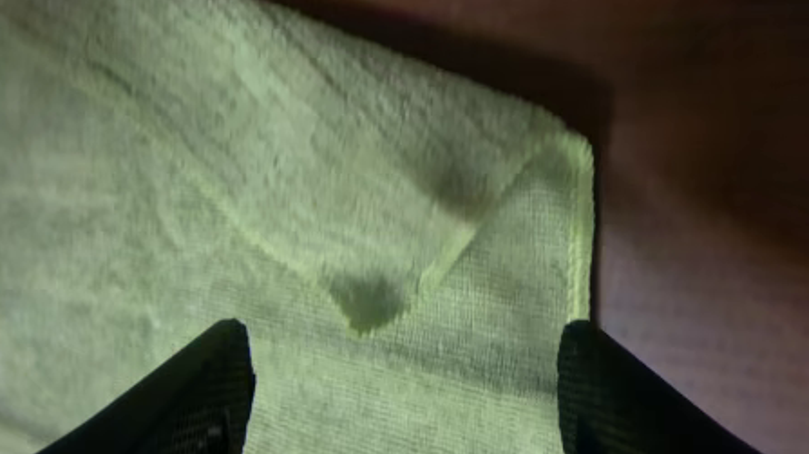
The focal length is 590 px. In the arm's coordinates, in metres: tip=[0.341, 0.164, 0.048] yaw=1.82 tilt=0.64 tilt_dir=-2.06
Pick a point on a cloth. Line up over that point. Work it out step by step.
Cloth: pixel (212, 167)
Going straight down, the gripper lands at: (510, 289)
Error right in the picture ~ -0.093 m
Error up in the picture ~ 0.028 m
Picture right, in the arm's axes = (cos(yaw), sin(yaw)) = (cos(1.82), sin(1.82)) = (-0.247, 0.969)
Picture up, in the arm's axes = (-sin(yaw), cos(yaw)) = (-0.969, -0.247)
Move = error right * picture right + error up * picture up = -0.093 * (-0.247, 0.969) + 0.028 * (-0.969, -0.247) = (-0.004, -0.097) m
Goal = tip + move = (0.341, 0.164) + (-0.004, -0.097) = (0.337, 0.067) m
Length of the move = sqrt((-0.004)**2 + (-0.097)**2) = 0.097 m
Lined up before the move (within 0.02 m)? 0.097 >= 0.02, so no
